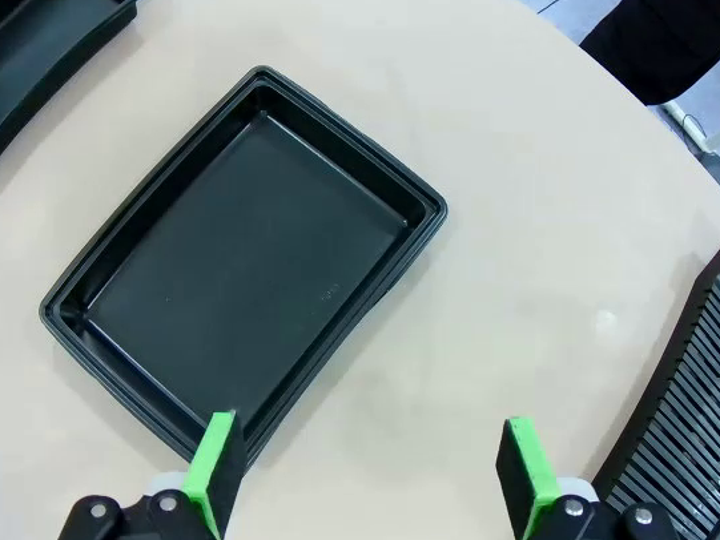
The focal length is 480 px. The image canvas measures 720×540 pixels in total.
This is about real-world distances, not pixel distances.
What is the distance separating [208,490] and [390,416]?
0.566 feet

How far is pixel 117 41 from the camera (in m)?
0.282

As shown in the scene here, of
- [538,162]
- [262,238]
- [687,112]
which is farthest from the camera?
[687,112]

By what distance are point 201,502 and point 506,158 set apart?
0.916 feet

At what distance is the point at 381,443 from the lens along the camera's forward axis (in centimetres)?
25.5

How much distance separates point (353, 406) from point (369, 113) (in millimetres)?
181

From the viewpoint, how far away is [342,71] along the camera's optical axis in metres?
0.299

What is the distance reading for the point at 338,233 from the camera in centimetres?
27.3

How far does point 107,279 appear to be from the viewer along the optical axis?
0.803 ft

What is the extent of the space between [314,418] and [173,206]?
145 millimetres

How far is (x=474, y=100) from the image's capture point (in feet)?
1.015

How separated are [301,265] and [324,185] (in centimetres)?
5.0

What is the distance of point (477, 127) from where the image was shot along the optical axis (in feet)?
1.002

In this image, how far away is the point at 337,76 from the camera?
298mm

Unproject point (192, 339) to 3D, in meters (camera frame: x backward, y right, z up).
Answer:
(-0.249, -0.092, -0.038)

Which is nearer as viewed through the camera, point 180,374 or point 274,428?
point 274,428

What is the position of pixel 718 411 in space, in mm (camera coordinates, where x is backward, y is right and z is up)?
(-267, 263, -100)

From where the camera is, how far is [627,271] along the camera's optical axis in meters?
0.302

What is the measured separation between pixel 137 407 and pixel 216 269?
88 millimetres

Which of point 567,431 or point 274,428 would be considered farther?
point 567,431

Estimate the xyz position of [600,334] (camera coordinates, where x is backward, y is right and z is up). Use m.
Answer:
(-0.289, 0.162, -0.042)

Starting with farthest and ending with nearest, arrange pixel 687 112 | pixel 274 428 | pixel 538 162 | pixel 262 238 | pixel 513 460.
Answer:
pixel 687 112
pixel 538 162
pixel 262 238
pixel 274 428
pixel 513 460

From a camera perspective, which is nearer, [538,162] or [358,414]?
[358,414]
